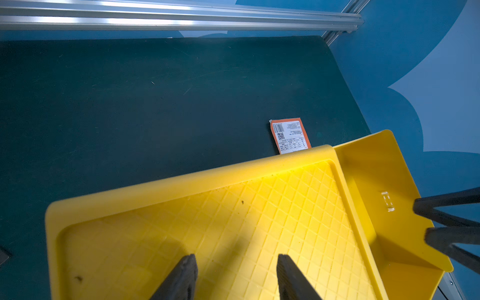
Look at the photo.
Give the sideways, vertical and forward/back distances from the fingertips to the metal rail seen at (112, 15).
Left 7.9 inches, up 6.3 inches, forward 11.0 inches.
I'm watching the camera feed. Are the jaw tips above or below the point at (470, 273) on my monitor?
Above.
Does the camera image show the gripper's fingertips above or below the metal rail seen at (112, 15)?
Below.
